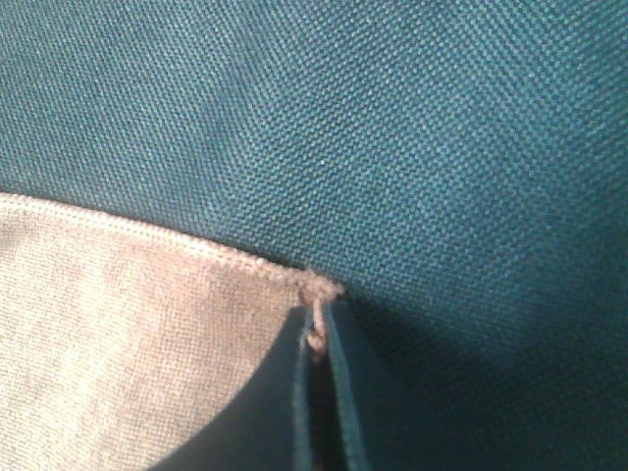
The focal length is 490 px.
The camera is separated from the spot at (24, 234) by 13 centimeters.
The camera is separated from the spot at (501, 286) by 10 centimeters.
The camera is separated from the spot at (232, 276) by 12 centimeters.
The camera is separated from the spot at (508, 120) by 11 centimeters.
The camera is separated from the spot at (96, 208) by 13 centimeters.
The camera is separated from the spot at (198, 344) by 12 centimeters.
